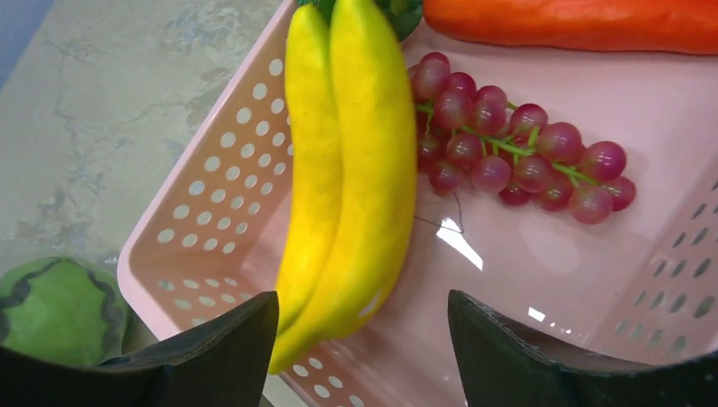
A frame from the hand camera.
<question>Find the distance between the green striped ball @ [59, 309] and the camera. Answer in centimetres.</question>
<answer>21.7cm</answer>
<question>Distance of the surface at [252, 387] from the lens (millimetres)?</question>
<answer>111mm</answer>
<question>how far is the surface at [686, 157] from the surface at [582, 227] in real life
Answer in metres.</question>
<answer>0.058m</answer>
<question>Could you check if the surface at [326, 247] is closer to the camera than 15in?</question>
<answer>yes</answer>
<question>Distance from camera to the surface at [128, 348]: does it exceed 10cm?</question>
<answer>yes</answer>
